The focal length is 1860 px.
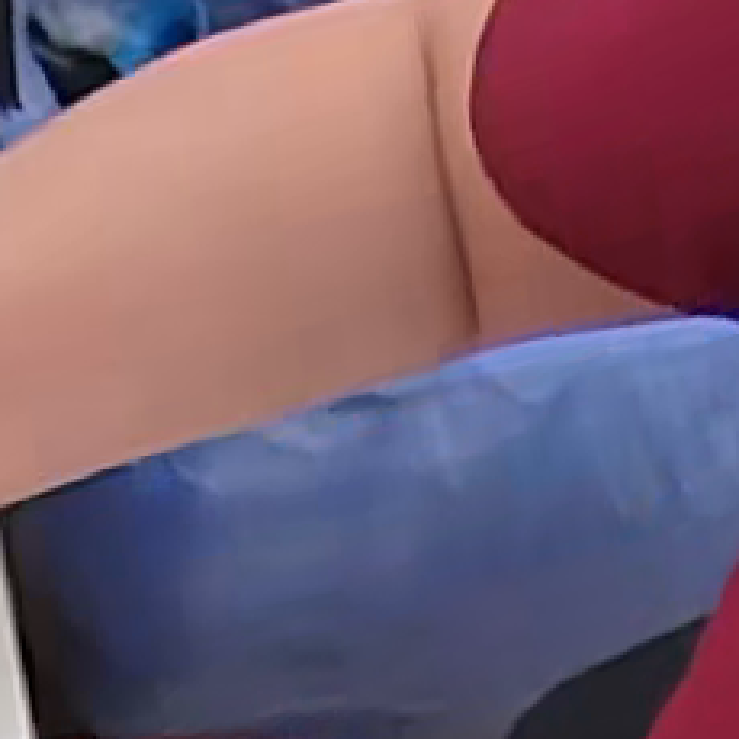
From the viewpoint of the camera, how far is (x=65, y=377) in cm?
37.1

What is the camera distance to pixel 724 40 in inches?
15.38

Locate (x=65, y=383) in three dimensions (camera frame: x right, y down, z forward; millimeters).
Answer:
(-61, 3, 372)

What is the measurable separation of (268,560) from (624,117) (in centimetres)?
43.4

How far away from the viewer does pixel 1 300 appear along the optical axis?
0.36m

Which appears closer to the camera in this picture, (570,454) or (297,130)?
(297,130)

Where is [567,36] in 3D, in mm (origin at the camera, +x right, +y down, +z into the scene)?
(41, -69, 398)

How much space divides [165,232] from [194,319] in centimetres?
1.9

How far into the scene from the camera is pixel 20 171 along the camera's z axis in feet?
1.30

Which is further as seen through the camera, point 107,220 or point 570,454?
point 570,454

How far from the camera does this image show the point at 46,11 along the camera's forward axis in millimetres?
1125

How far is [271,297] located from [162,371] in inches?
1.22

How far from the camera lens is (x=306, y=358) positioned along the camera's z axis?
419mm

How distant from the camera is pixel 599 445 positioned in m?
0.79

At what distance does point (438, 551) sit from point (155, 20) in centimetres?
48.7

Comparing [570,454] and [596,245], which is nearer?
[596,245]

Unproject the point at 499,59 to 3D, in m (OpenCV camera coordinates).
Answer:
(0.027, -0.065, 0.403)

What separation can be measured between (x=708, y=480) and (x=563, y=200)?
0.43m

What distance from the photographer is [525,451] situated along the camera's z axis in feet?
2.57

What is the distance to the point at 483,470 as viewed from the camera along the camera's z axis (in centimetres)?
78.5
